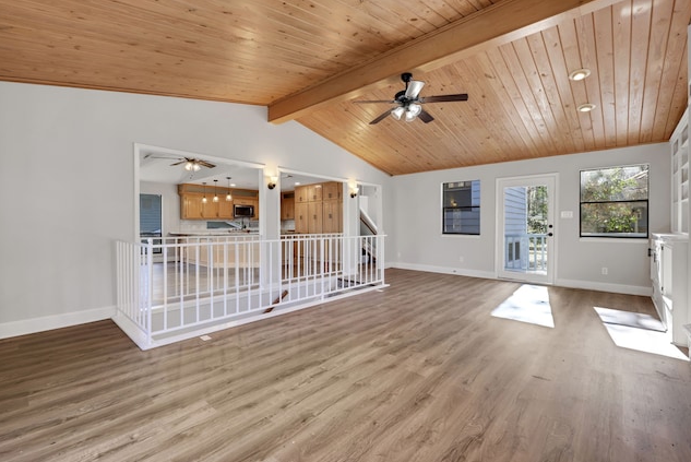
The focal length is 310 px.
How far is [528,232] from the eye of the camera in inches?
248

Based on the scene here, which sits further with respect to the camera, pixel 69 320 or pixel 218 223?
pixel 218 223

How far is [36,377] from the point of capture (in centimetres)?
240

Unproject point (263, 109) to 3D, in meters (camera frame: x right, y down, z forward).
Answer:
(-1.37, -2.03, 5.27)

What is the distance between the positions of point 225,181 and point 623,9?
9050mm

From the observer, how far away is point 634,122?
446cm

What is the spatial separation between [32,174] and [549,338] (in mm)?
5730

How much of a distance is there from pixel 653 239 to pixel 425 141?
12.6 ft

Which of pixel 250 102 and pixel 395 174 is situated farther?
pixel 395 174

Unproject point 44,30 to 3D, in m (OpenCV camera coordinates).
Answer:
(-2.45, -1.64, 2.56)

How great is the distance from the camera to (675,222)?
4581mm

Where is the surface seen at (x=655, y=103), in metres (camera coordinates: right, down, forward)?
(3.91, -1.61, 3.95)

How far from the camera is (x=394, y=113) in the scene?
362 centimetres

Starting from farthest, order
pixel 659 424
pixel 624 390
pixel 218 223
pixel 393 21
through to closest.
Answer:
pixel 218 223 → pixel 393 21 → pixel 624 390 → pixel 659 424

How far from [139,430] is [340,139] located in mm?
5594

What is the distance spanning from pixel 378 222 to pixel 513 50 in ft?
15.6

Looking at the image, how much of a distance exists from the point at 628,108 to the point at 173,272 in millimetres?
8584

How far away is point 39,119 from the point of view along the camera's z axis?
3393mm

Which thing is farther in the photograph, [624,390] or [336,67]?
[336,67]

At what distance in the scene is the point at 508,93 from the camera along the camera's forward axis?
4.12 metres

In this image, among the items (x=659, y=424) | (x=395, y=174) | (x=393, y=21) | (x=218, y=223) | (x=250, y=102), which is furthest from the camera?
(x=218, y=223)

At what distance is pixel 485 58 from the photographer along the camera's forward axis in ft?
11.7

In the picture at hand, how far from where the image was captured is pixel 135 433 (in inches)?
69.4
